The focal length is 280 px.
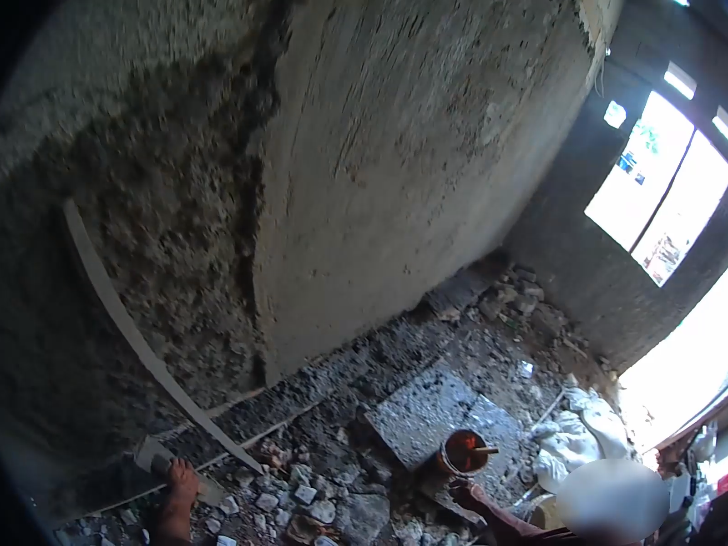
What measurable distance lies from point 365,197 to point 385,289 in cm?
58.3

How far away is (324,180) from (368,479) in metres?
1.255

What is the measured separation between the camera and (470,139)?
0.798 meters

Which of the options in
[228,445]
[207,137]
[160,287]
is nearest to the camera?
[207,137]

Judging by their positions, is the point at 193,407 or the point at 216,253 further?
the point at 193,407

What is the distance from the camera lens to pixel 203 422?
0.596 meters

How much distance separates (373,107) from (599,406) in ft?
7.302

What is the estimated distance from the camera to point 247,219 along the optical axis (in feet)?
1.637

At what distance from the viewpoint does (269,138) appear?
40.5 centimetres

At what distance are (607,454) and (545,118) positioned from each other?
2.085m

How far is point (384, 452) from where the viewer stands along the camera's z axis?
1.163 metres

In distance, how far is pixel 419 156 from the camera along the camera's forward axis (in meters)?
0.698

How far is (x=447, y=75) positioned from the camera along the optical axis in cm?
52.9

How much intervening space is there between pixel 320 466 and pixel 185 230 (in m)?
1.186

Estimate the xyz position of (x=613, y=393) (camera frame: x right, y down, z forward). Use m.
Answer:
(2.389, 1.180, 1.703)

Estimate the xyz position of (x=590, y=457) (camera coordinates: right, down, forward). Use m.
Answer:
(1.349, 1.144, 0.994)

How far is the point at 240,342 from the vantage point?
752 millimetres

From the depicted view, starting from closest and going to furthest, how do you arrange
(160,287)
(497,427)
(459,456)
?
(160,287) → (459,456) → (497,427)

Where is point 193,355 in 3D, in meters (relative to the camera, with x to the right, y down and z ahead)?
(-0.479, 0.222, 0.649)

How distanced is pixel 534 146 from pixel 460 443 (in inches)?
64.61

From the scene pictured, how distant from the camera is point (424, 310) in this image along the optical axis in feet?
5.814

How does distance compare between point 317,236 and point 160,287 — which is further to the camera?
point 317,236

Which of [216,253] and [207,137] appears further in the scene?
[216,253]
